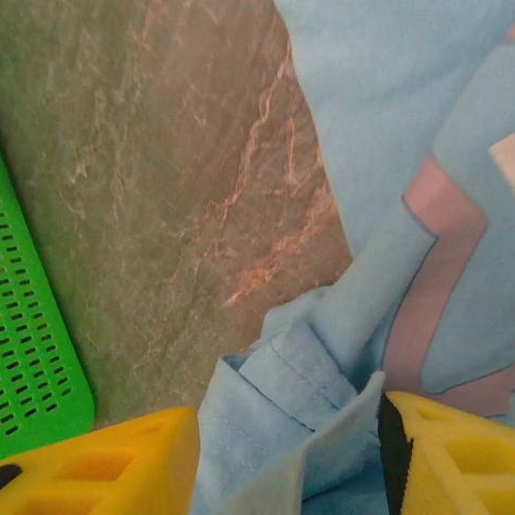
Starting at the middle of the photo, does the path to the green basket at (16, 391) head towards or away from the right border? away from
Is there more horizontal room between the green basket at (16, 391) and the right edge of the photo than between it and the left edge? yes
